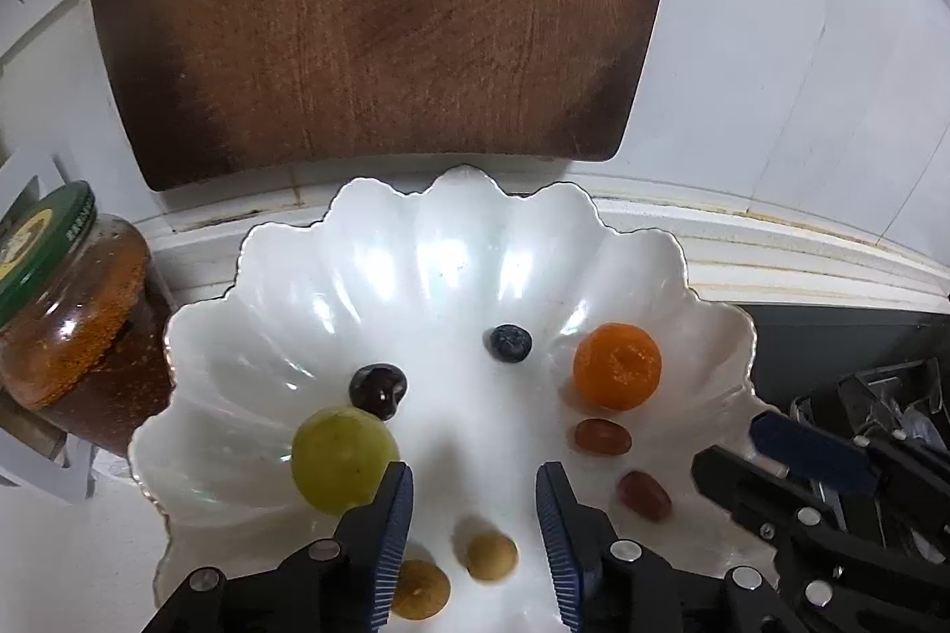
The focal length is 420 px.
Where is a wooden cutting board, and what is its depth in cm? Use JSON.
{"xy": [371, 39], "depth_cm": 13.1}
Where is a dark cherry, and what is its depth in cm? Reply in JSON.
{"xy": [379, 389], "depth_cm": 18.9}
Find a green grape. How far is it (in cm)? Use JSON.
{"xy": [342, 468], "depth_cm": 15.0}
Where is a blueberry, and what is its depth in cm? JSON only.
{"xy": [510, 342], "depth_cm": 21.7}
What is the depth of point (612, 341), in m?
0.190
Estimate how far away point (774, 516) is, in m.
0.086
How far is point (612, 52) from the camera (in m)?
0.141
